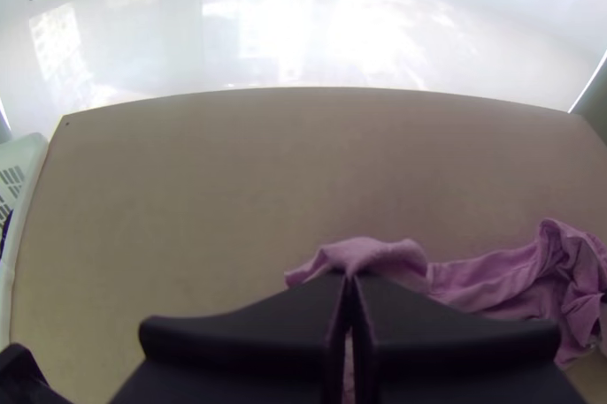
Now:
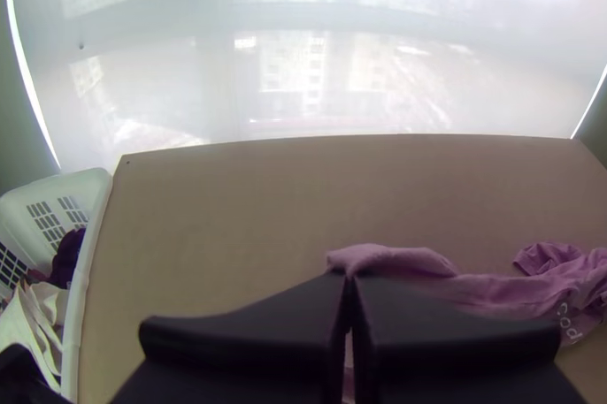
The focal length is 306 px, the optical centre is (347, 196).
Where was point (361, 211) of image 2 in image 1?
[345, 180]
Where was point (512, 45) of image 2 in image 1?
[515, 8]
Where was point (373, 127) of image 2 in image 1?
[358, 88]
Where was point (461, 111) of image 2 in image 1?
[455, 75]
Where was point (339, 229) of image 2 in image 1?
[316, 203]
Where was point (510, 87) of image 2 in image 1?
[509, 52]
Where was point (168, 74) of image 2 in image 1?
[127, 28]
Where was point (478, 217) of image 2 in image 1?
[486, 192]
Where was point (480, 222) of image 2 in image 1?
[489, 197]
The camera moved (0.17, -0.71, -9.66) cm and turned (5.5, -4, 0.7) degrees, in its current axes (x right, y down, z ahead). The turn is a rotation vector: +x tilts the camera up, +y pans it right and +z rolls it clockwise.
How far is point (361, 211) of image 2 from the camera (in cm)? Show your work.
In image 1: (345, 180)
Lens distortion: small
Without the rotation = (345, 180) rotated by (-5.5, 4, -0.7) degrees = (366, 209)
Shift in x = 366 − 361 = 5 px, too small to triangulate
Depth ≈ 44.9 cm
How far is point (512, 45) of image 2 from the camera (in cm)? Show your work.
In image 1: (515, 8)
Lens distortion: too large to triangulate
Depth ≈ 71.2 cm
